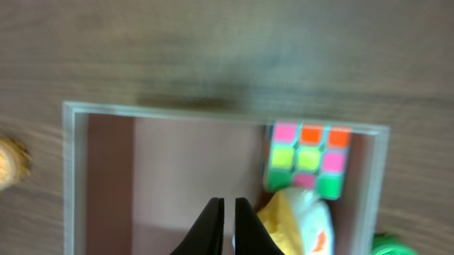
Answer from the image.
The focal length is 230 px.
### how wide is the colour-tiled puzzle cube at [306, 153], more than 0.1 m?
no

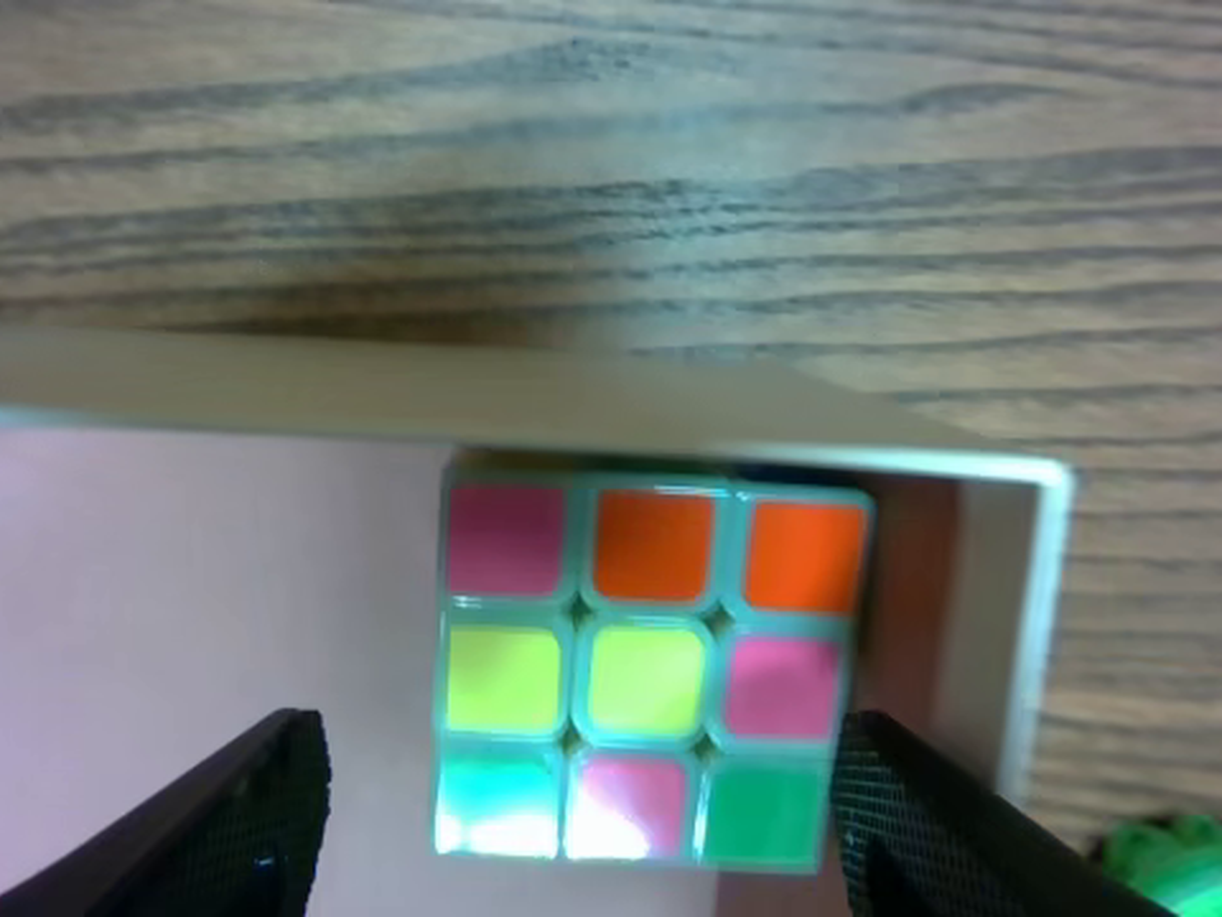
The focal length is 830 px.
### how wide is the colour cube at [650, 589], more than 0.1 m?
no

